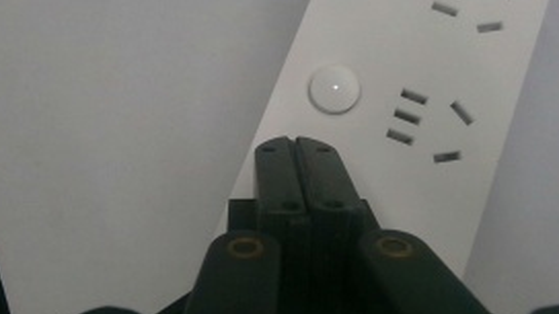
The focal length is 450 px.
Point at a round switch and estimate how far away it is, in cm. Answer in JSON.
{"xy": [333, 87], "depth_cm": 13.0}
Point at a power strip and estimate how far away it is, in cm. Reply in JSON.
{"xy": [399, 79], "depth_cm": 13.1}
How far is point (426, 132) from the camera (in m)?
0.127
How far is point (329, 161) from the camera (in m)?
0.090
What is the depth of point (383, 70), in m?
0.131
